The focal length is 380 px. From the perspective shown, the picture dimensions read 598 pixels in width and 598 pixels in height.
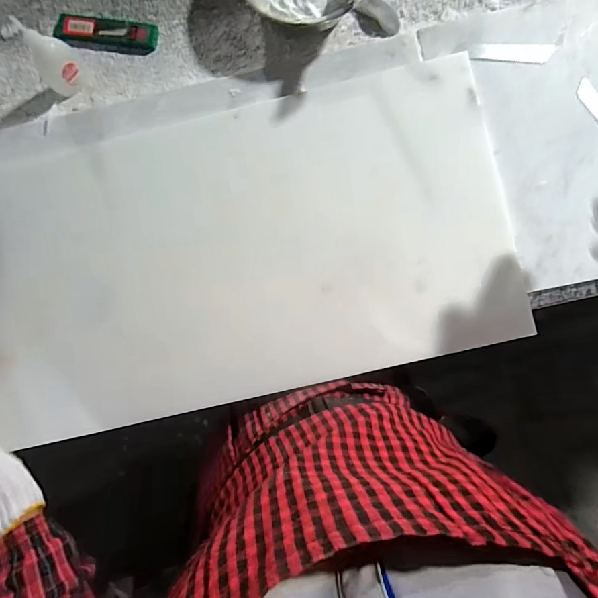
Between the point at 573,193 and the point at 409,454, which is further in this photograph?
the point at 573,193

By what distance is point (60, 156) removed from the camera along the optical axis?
407 mm

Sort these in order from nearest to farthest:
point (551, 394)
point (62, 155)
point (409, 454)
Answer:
point (409, 454) < point (62, 155) < point (551, 394)

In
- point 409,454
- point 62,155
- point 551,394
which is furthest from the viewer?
point 551,394

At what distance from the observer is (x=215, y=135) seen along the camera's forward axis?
16.21 inches

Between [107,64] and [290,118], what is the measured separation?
0.223 meters

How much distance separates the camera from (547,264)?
0.418m

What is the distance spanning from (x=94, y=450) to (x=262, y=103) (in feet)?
3.849

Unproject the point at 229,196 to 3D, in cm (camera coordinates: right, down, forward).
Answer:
(-7.9, -11.5, 42.4)

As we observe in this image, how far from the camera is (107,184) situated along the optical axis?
403 mm

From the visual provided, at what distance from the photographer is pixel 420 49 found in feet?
1.380

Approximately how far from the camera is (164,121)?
0.411 meters

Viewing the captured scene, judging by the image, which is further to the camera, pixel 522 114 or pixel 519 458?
pixel 519 458

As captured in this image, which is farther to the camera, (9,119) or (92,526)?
(92,526)

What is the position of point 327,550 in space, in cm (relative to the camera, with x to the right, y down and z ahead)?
(1.2, 11.0, 17.2)

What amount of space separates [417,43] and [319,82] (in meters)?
0.117

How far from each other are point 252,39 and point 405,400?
0.435 m

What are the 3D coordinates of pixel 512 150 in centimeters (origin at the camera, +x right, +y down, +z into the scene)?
(22.5, -15.9, 41.6)

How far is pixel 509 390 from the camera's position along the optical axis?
1192 mm

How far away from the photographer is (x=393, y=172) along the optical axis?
410 mm

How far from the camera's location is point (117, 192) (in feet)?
1.329

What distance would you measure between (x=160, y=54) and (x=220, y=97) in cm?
9.1

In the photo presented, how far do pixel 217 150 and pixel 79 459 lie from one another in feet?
3.643
